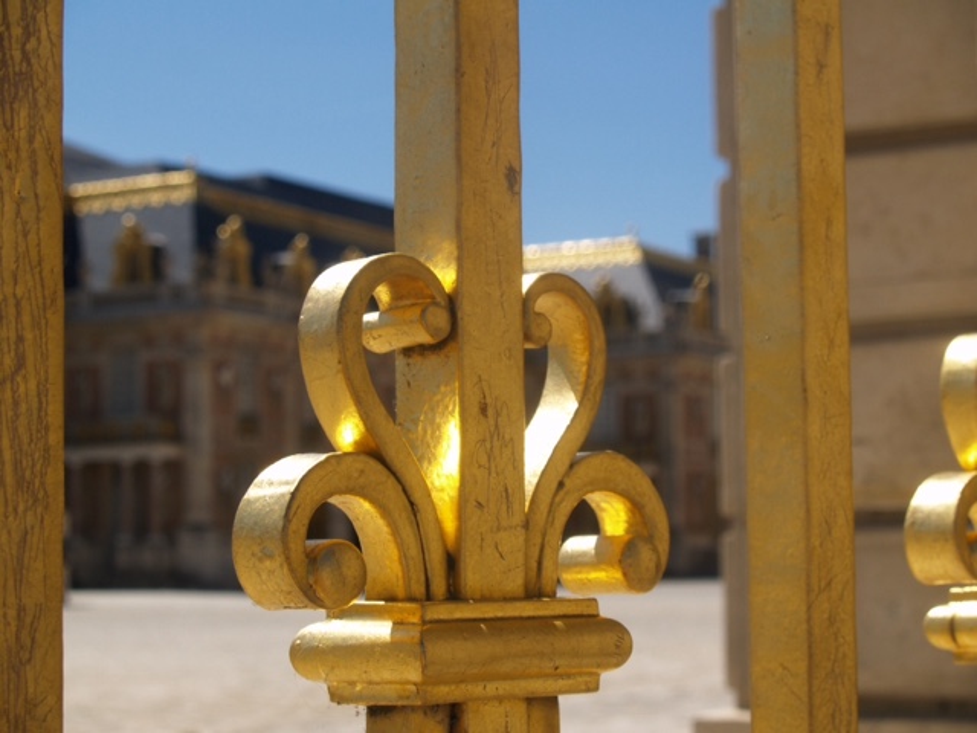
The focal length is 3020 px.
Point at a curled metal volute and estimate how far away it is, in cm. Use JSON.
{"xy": [354, 379], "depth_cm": 124.8}
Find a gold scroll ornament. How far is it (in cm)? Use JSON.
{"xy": [420, 510], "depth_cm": 125.2}
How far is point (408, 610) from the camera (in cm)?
125.0
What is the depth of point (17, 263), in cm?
124.3
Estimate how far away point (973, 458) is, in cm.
126.9
